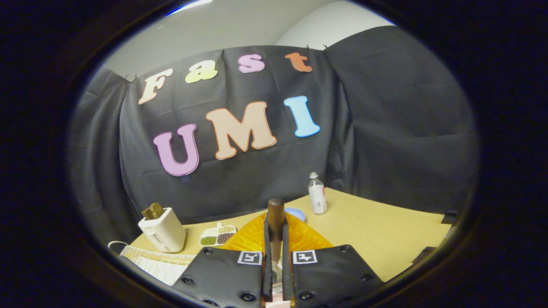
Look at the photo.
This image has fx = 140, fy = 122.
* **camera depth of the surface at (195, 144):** 0.726 m
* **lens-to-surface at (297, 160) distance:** 0.891 m
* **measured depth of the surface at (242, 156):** 0.812 m
